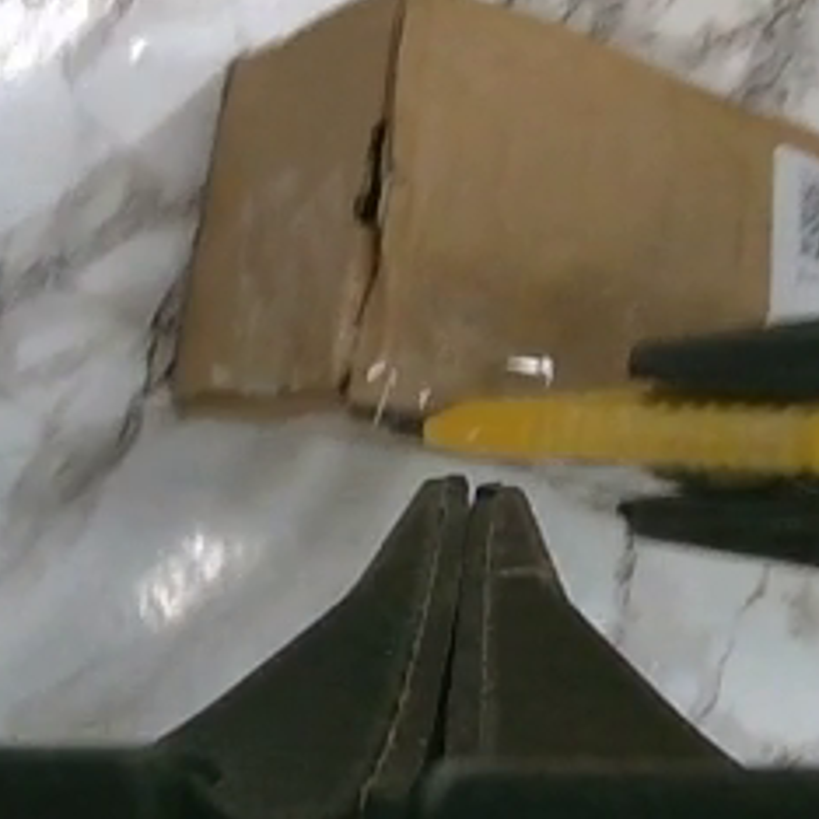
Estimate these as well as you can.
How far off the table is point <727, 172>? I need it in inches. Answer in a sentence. It's 3.0 inches up.
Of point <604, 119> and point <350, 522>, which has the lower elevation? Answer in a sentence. It's point <350, 522>.
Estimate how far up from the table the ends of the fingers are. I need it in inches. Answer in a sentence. I'd estimate 5.2 inches.
